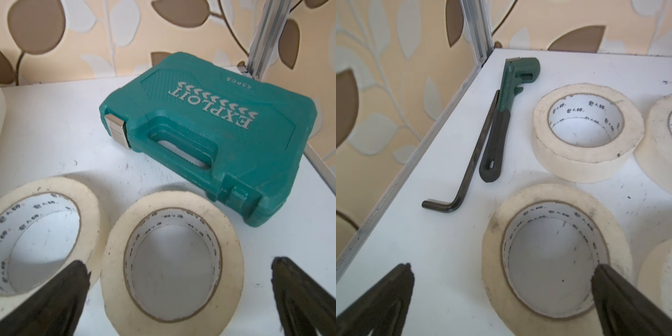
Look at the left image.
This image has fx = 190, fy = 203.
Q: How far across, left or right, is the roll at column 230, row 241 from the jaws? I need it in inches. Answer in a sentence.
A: The side-to-side move that centers the gripper on the roll at column 230, row 241 is 1.8 in to the right.
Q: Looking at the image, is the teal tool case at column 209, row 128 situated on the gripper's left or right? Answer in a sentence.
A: In the photo, the teal tool case at column 209, row 128 is found to the right of the gripper.
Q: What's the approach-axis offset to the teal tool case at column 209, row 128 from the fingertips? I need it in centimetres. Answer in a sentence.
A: The approach depth from the fingertips to the teal tool case at column 209, row 128 is about 15.0 cm.
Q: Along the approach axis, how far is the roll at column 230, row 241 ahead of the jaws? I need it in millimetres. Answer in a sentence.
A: The along-axis distance from the fingertips to the roll at column 230, row 241 works out to 55 mm.
